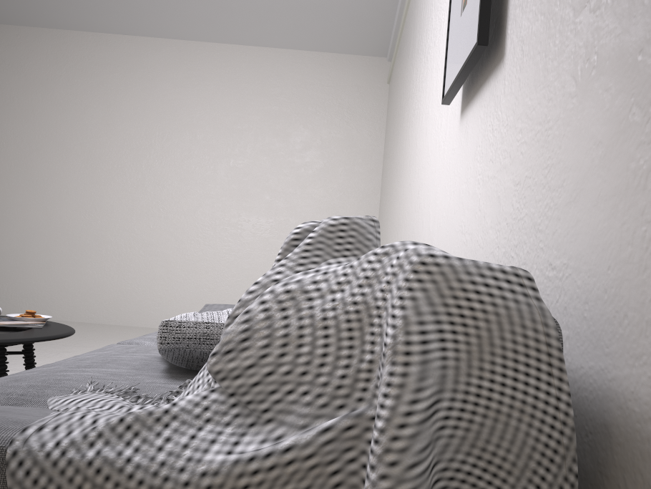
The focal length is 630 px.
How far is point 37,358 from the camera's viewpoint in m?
4.45

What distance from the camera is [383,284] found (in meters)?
0.82

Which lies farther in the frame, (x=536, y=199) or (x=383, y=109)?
(x=383, y=109)

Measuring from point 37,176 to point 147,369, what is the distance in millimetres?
6298

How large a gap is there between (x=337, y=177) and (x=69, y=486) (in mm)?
6419

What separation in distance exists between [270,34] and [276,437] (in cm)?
646

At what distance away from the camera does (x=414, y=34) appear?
4325 mm

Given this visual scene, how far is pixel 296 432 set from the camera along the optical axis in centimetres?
78

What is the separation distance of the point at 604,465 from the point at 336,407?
372mm

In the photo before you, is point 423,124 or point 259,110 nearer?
point 423,124

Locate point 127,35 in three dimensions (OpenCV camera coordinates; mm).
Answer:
(-2203, -2329, 7188)

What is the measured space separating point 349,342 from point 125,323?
6645 millimetres

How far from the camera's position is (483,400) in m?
0.76

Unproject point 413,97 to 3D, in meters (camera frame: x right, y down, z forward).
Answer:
(0.56, -0.93, 3.99)

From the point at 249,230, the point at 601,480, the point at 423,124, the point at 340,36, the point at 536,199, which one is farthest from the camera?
the point at 249,230

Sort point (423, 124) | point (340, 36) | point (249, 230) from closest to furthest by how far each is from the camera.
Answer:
1. point (423, 124)
2. point (340, 36)
3. point (249, 230)

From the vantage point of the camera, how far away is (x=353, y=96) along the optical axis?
23.3 feet

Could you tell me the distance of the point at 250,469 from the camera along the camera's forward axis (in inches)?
28.4

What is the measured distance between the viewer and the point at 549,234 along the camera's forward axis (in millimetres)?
1133

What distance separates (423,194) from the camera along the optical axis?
121 inches

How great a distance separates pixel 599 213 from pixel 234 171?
6.38 m

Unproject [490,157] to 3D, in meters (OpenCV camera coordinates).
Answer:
(0.44, -0.23, 1.66)

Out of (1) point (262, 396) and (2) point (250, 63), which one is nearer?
(1) point (262, 396)
